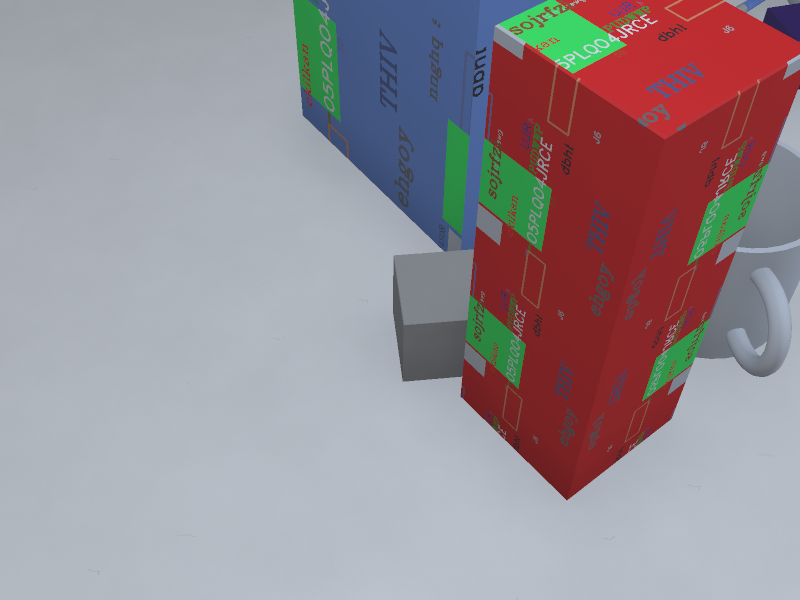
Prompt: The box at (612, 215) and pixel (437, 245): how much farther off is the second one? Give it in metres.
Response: 0.230m.

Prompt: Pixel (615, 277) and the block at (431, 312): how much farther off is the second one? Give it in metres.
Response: 0.124m.

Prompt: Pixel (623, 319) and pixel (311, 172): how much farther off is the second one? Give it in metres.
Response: 0.239m.

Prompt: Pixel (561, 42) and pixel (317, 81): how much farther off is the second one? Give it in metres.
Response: 0.269m.

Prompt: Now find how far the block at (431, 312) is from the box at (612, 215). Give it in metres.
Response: 0.153m.

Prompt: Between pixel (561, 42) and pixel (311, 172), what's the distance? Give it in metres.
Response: 0.295m.

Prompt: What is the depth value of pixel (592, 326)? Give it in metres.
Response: 0.364m.

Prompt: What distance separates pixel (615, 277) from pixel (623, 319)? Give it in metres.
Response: 0.023m.

